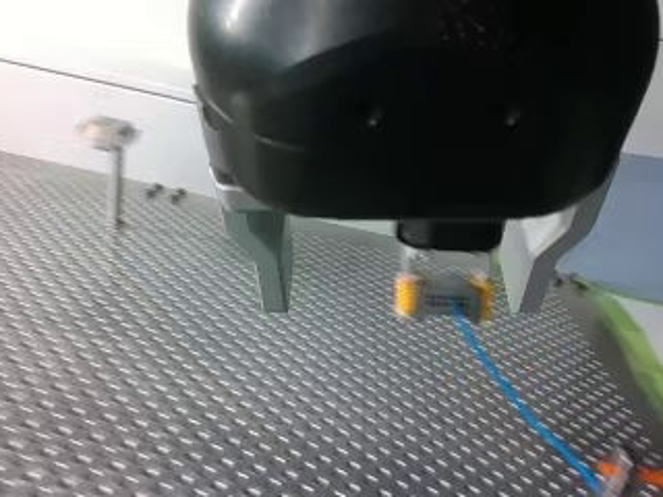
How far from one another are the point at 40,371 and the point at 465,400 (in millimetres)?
317

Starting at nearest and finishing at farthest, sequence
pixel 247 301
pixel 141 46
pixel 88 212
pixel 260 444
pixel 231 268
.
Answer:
pixel 260 444 < pixel 247 301 < pixel 231 268 < pixel 88 212 < pixel 141 46

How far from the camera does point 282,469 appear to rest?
39.2 centimetres

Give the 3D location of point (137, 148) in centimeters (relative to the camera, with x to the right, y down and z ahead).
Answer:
(-39.1, -20.3, 129.8)

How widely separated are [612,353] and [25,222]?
2.014 ft

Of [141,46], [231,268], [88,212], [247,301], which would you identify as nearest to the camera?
[247,301]

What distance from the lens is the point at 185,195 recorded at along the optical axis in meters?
0.82

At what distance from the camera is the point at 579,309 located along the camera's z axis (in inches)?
28.95

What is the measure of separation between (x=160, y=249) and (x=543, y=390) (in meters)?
0.40

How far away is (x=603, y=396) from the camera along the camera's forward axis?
0.56 m

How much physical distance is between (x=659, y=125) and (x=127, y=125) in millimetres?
1221

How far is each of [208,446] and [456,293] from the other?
0.621ft

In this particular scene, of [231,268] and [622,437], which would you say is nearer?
[622,437]

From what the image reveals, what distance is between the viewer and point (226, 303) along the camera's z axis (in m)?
0.58

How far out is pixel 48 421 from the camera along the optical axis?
39.3cm

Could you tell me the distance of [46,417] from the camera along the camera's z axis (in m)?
0.40

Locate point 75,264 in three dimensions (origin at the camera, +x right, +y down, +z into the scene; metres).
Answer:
(-0.235, 0.015, 0.589)

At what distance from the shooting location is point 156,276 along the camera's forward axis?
0.60m

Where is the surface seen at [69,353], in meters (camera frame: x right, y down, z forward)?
(-0.189, 0.076, 0.462)

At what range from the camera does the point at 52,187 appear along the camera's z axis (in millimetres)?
751

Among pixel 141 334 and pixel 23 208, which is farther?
pixel 23 208

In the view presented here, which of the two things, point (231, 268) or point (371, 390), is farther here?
point (231, 268)

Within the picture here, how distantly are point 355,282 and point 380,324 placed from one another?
88 mm
